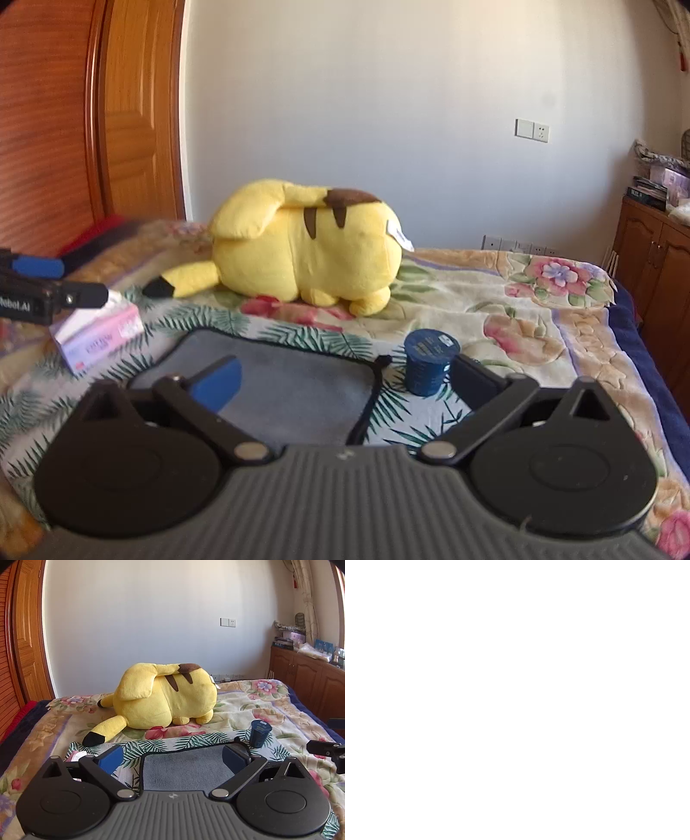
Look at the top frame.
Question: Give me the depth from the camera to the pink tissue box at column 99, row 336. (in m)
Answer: about 0.359 m

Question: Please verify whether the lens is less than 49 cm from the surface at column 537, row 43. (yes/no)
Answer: no

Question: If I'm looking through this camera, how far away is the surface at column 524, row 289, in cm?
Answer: about 64.1 cm

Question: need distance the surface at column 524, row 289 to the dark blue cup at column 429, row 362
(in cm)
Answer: about 44.2 cm

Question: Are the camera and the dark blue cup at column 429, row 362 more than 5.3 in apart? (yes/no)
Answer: yes

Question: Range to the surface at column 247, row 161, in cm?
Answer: about 156.7 cm

